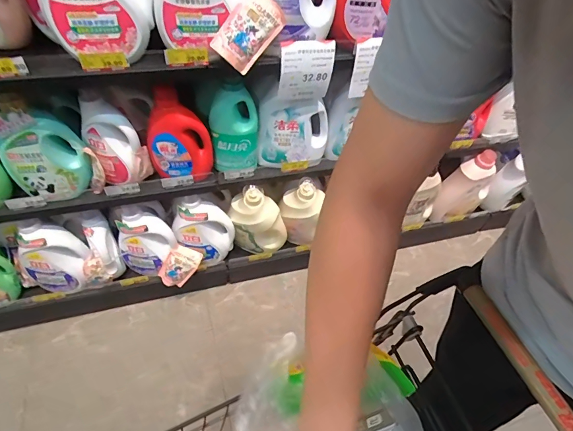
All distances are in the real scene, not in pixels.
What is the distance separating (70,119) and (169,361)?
2.876ft

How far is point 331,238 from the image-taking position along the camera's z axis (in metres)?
0.37

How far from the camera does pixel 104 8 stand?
77.0 cm

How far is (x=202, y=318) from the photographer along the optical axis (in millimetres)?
1452

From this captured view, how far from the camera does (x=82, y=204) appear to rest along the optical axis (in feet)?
3.67

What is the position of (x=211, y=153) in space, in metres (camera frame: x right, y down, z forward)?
(-0.232, -0.193, 1.149)

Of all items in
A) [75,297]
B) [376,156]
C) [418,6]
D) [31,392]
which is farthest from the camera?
[75,297]

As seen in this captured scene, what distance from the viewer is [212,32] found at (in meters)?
0.86

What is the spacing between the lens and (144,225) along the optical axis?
1205 mm

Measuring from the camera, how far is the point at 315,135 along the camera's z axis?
3.897 ft

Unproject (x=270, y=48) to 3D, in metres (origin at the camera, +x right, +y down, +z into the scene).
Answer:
(-0.040, -0.409, 0.912)

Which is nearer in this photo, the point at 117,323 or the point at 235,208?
the point at 235,208

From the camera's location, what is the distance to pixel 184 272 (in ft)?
4.38

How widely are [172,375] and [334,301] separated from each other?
1157 mm

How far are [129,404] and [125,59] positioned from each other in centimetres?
106.0

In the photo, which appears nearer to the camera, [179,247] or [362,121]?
[362,121]

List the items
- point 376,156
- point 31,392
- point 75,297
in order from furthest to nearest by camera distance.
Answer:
1. point 75,297
2. point 31,392
3. point 376,156

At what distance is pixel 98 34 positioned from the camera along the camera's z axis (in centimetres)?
80.1

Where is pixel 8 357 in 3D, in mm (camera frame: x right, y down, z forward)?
(-946, 482, 1263)

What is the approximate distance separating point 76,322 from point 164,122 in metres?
0.90

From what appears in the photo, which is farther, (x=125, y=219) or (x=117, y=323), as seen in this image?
(x=117, y=323)

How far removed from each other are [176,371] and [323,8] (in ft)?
4.06

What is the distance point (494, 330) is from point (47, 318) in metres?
1.57
